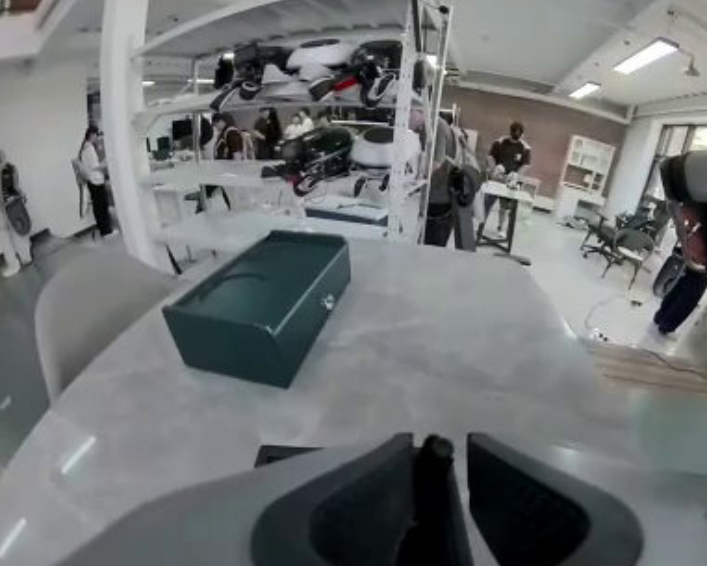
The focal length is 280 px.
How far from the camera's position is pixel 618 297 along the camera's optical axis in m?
2.186

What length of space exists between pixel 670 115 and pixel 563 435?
5.907 m

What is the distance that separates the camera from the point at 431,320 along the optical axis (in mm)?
401

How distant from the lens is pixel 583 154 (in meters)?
4.045

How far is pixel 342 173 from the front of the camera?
1348 millimetres

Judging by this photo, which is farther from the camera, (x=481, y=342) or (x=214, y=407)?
(x=481, y=342)

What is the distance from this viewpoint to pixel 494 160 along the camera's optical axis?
11.871ft

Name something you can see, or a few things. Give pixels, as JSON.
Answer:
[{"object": "black marker", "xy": [448, 565]}]

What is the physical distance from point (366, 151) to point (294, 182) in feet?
1.158

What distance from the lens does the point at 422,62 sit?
901 millimetres

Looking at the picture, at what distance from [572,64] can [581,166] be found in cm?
214.3

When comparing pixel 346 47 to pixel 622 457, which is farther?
pixel 346 47

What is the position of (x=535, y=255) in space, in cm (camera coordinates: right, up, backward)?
(239.6, 41.4, -320.5)

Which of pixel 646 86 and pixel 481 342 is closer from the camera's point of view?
pixel 481 342

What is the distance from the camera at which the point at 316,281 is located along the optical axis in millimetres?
374

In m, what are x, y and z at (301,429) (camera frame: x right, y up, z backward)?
(-0.057, -0.141, -0.264)

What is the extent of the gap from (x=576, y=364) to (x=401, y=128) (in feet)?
3.424

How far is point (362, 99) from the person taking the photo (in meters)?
0.986
